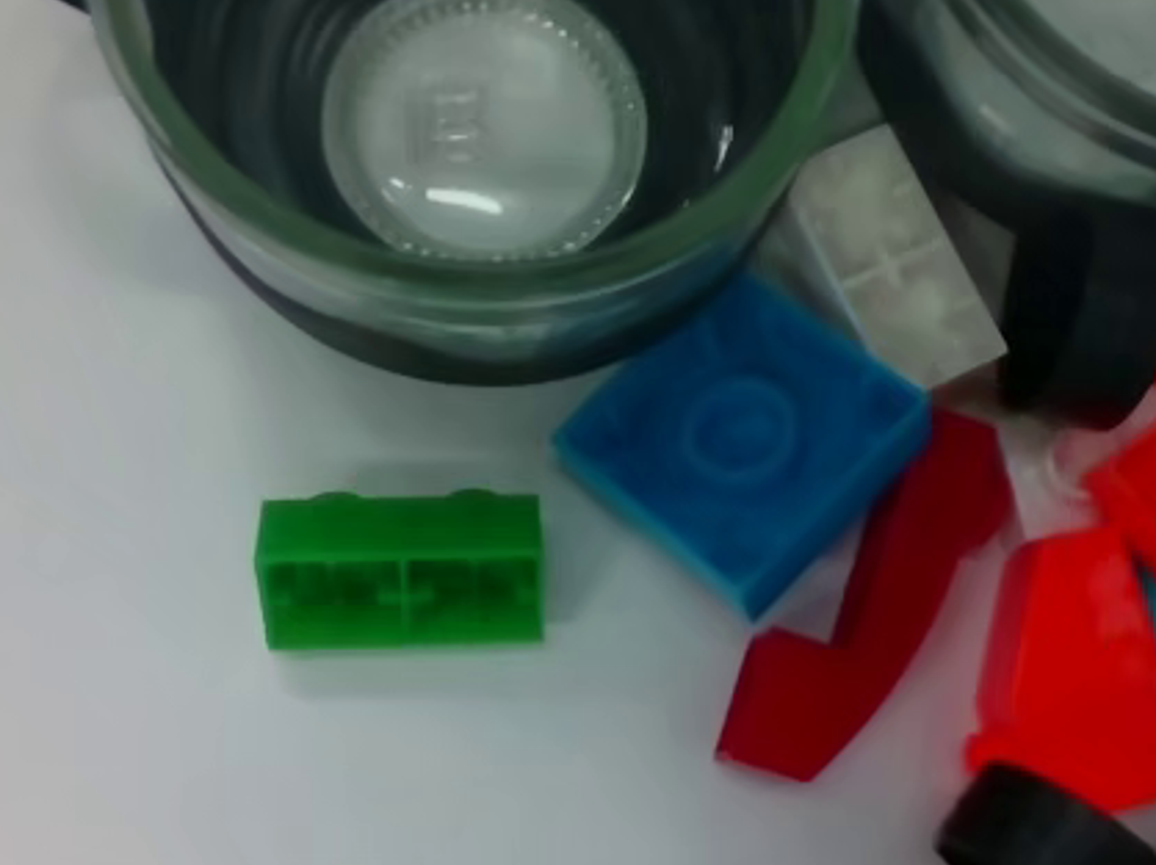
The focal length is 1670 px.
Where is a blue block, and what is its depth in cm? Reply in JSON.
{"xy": [742, 438], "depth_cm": 19.7}
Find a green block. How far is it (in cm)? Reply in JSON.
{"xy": [396, 567], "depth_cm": 19.0}
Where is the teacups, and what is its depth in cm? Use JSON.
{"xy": [477, 73], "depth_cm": 21.4}
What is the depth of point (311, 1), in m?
0.201
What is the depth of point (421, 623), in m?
0.192
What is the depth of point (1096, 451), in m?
0.204
